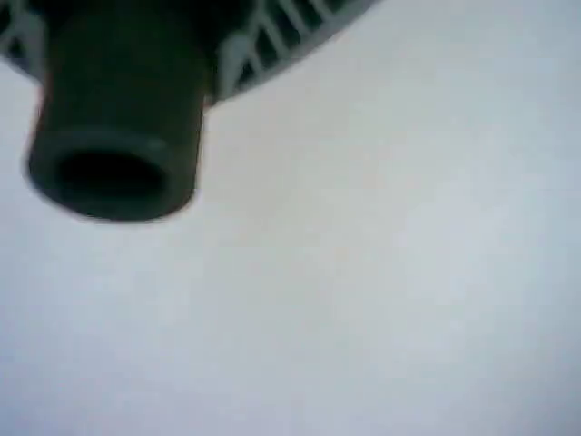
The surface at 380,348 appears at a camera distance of 0.263 meters.
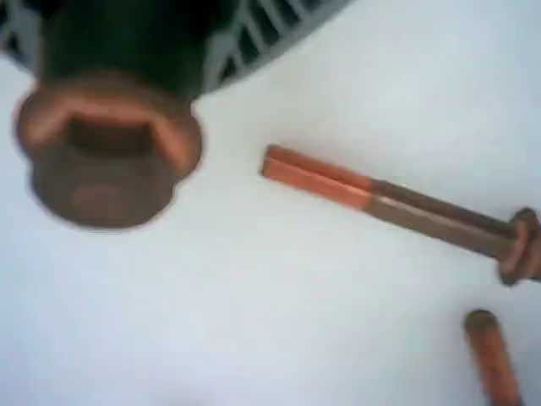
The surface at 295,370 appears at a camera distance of 0.199 meters.
